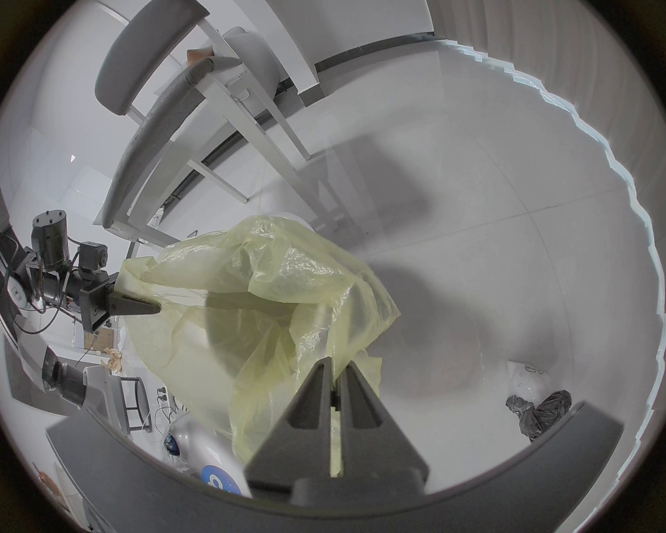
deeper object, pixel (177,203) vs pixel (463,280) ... pixel (177,203)
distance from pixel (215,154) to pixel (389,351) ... 172.2 cm
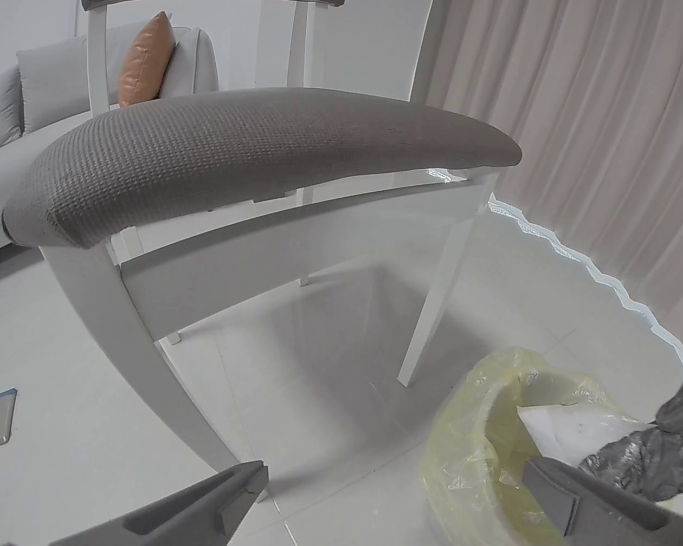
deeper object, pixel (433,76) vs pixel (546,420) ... pixel (433,76)
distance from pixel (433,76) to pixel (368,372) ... 200.3 cm
